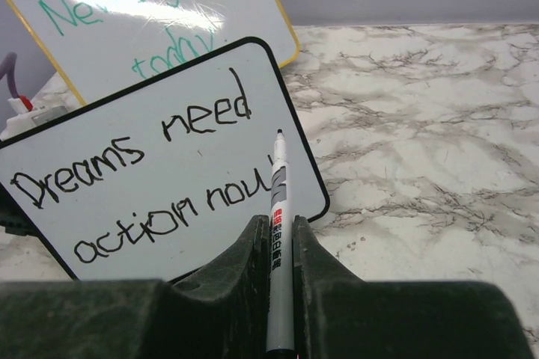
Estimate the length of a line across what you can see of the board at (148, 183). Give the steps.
Actual span ~ 29.2 cm
Endpoints: (39, 231), (298, 120)
Span in pixels = sqrt((298 - 39)**2 + (231 - 120)**2) = 282 px
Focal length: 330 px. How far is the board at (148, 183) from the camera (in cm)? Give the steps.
Distance = focal length * actual span / span in pixels = 330 * 29.2 / 282 = 34.2 cm
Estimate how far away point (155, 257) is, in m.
0.364
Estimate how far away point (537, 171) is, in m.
0.393
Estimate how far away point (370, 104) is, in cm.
50.2
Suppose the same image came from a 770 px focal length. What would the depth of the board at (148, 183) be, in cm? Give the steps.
Distance = focal length * actual span / span in pixels = 770 * 29.2 / 282 = 79.7 cm
